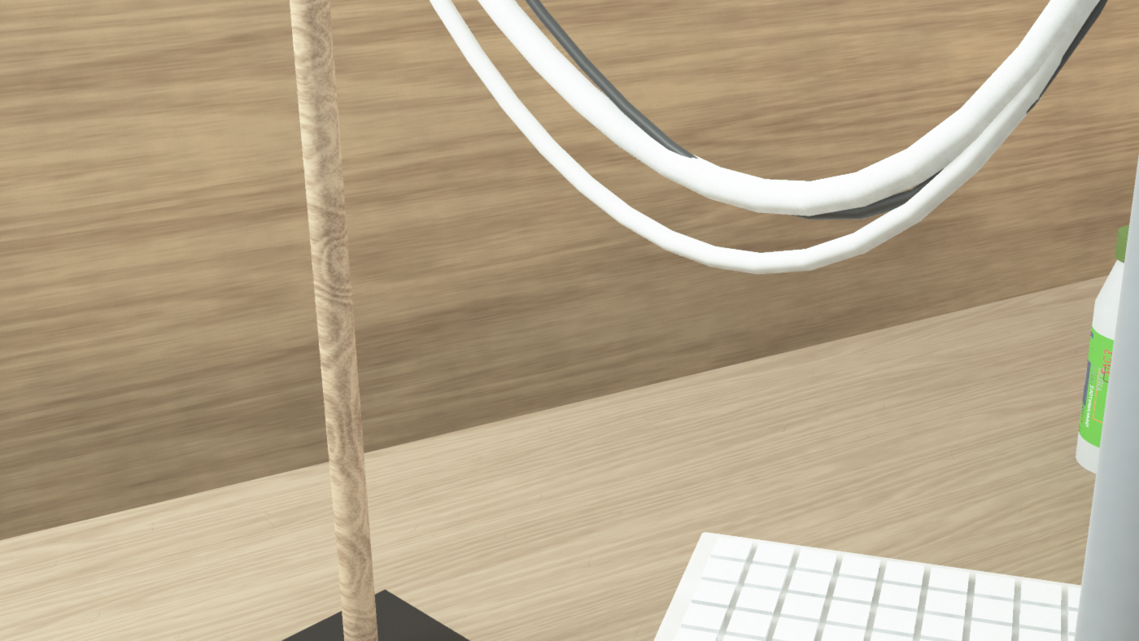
| the surface at 337,437 depth estimate (meters) | 0.541 |
| the surface at 177,412 depth value (meters) | 0.844 |
| true distance the surface at 337,437 to the surface at 177,412 (meters) | 0.333 |
| depth of the surface at 246,309 (meters) | 0.843 |
